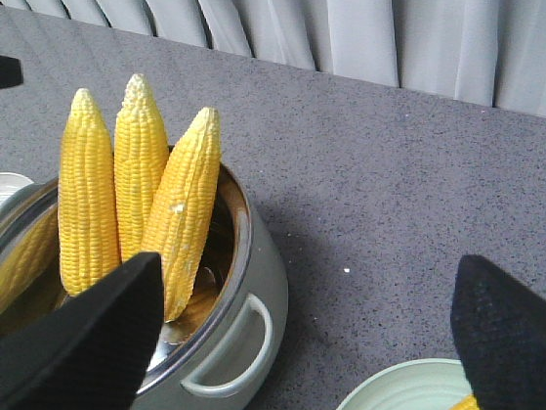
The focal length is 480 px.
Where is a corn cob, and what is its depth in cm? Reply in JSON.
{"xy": [142, 152], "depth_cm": 39.3}
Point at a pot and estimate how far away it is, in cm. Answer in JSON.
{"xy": [213, 355], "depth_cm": 31.6}
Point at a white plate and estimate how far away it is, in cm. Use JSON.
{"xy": [417, 388], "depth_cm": 38.1}
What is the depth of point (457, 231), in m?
0.49
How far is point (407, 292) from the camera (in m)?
0.46
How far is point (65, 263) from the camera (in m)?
0.41
